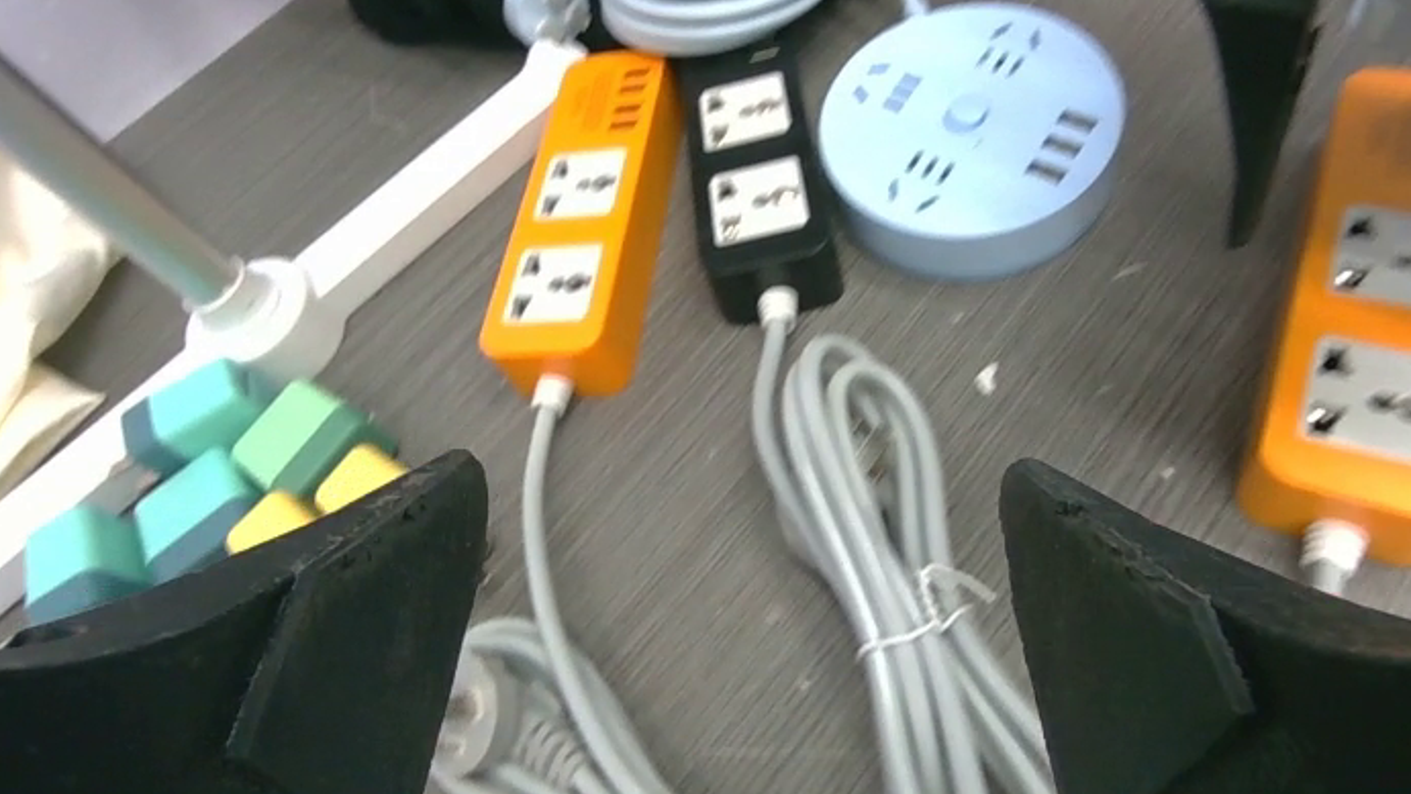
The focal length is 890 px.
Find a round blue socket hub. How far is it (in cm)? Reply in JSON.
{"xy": [970, 127], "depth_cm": 31.4}
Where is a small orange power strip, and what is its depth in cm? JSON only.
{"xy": [1373, 415], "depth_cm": 22.9}
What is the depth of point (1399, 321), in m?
0.241
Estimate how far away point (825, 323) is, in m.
0.324
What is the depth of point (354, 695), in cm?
9.9
